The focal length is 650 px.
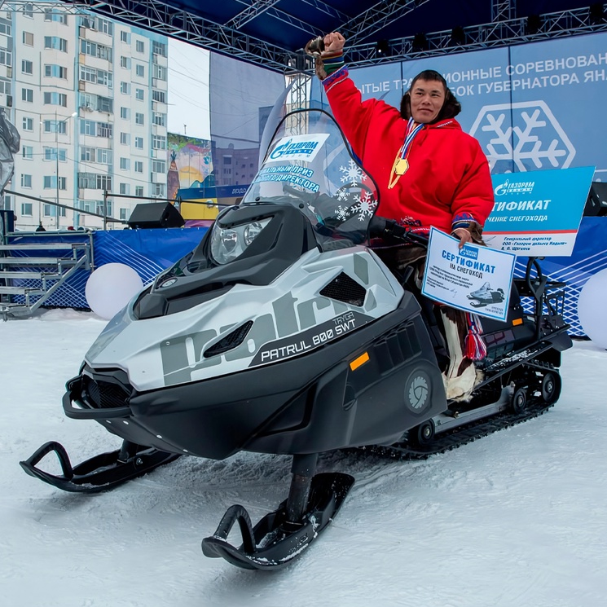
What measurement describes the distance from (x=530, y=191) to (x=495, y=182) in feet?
1.08

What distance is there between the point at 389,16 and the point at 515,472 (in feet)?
34.9

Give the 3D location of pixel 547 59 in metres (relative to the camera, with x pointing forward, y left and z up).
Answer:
(8.78, -3.28, 3.27)

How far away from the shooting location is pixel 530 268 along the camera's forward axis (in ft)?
10.4

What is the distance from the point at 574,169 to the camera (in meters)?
3.17

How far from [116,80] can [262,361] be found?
2085cm

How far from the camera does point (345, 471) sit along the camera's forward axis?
2240mm

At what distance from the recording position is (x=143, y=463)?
7.10ft

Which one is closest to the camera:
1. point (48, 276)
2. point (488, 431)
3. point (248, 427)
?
point (248, 427)

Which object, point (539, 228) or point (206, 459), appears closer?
point (206, 459)

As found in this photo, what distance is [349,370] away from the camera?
69.9 inches

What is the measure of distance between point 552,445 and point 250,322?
1.53 meters

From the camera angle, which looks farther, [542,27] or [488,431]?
[542,27]

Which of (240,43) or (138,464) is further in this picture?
(240,43)

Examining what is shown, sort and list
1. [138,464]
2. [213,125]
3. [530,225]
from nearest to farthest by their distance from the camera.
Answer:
[138,464], [530,225], [213,125]

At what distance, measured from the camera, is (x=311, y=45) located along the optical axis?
91.6 inches

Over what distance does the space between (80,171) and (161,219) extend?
32.4 ft

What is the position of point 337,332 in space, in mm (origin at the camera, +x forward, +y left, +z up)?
(1774, -93, -77)

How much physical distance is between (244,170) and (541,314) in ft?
31.3

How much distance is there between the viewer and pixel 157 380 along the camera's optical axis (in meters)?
1.55

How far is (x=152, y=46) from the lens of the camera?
68.0 ft

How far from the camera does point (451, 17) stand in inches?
434

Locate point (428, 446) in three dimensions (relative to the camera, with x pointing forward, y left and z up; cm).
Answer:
(240, -46, -53)
